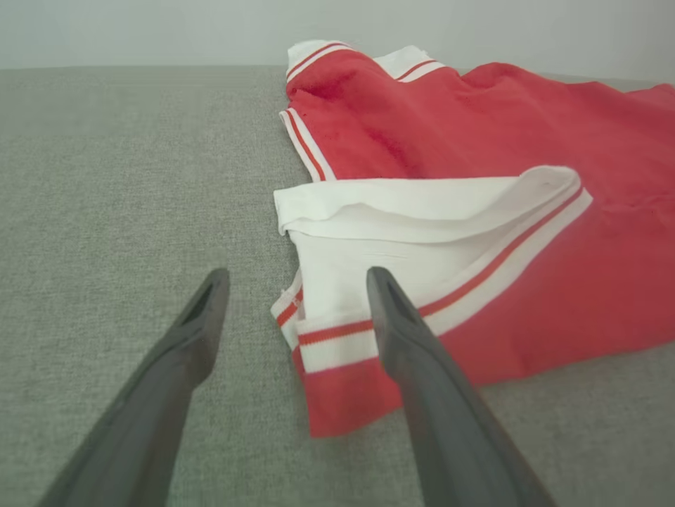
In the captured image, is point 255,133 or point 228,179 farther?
point 255,133

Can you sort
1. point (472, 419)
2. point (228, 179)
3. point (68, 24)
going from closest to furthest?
1. point (472, 419)
2. point (228, 179)
3. point (68, 24)

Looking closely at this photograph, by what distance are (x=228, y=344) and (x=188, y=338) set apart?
5.6 cm

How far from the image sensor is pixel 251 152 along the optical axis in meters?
0.205

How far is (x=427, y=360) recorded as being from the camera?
0.075 meters

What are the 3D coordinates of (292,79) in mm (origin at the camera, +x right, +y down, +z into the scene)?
(-33, -126, 247)

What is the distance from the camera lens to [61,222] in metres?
0.151

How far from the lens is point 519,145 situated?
24.0cm

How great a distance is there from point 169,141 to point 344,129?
0.367ft

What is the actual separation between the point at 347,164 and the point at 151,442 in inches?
6.94

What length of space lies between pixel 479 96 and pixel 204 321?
270mm

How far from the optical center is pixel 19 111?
20.9 centimetres

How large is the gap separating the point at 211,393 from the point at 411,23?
543 mm

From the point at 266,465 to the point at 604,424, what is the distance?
13.5 cm

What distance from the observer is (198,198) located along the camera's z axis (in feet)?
0.570

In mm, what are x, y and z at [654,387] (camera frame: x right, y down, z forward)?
(138, 59, 155)

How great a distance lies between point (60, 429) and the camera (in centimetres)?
10.2

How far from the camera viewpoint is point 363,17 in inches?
18.33

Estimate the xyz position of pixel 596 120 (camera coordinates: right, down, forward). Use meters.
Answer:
(0.197, -0.101, 0.280)

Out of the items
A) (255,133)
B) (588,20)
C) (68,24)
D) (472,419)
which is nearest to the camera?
(472,419)

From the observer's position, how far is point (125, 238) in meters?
0.151

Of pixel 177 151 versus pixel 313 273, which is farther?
pixel 177 151

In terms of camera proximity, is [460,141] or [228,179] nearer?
[228,179]
